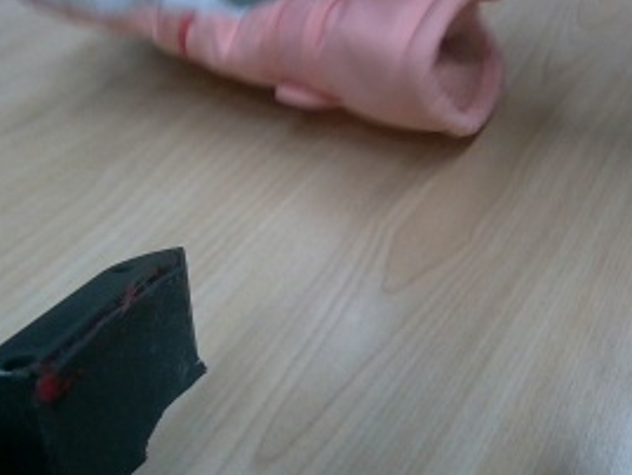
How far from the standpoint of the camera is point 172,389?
86mm

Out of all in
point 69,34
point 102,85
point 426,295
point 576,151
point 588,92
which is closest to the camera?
point 426,295

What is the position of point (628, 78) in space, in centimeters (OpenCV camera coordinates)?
(13.1, -6.7, 19.9)

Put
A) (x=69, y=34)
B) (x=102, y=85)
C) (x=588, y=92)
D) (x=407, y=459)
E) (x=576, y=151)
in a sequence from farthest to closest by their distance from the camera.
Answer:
1. (x=69, y=34)
2. (x=102, y=85)
3. (x=588, y=92)
4. (x=576, y=151)
5. (x=407, y=459)

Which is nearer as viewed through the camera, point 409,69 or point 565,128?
point 409,69

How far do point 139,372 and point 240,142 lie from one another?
5.92 inches

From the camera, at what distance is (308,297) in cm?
15.9

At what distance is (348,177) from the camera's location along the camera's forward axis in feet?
0.624

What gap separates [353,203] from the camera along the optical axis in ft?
0.595

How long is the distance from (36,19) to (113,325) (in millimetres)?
325

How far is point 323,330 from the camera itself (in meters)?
0.149

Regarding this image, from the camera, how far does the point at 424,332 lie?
14.2 cm

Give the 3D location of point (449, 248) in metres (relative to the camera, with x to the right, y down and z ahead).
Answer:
(0.043, 0.003, 0.160)

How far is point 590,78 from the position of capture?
0.204 metres

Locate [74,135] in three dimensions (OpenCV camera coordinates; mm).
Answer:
(-104, -44, 241)

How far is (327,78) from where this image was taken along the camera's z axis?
18.2 centimetres

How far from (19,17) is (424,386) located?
0.335 meters

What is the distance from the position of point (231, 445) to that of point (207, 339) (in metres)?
0.034

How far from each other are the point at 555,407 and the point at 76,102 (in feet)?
0.802

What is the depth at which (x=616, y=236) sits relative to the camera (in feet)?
0.493

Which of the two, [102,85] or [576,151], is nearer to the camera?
[576,151]

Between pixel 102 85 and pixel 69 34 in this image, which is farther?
pixel 69 34

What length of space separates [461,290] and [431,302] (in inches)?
0.40
